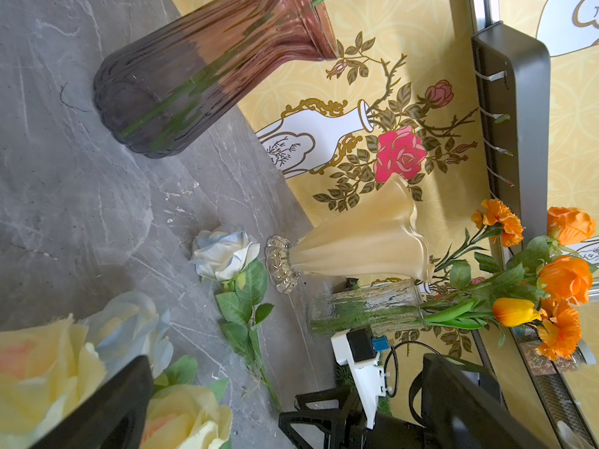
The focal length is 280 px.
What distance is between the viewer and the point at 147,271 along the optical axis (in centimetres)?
26.1

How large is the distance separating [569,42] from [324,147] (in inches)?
15.96

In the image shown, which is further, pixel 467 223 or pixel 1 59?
pixel 467 223

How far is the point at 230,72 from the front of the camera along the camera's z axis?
0.232 meters

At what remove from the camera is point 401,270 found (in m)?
0.376

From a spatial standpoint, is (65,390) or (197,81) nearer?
(65,390)

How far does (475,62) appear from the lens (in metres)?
0.429

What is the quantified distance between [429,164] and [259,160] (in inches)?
13.98

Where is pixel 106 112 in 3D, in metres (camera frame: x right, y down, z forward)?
(-0.179, -0.098, 0.249)

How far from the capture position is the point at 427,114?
0.534m

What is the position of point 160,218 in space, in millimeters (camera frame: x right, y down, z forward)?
(-146, -6, 289)

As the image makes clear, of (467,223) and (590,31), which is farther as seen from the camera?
(467,223)

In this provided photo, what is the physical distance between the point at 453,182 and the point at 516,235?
0.211 metres

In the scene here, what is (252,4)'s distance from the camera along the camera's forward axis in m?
0.203

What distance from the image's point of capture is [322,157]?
0.608 metres

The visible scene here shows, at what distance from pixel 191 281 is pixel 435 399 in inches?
10.49

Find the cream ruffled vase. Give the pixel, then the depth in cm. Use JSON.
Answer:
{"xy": [356, 243], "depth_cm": 38.8}

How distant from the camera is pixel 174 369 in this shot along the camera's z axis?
197 mm

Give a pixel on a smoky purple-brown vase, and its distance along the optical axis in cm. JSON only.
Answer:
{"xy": [194, 77], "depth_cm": 23.0}
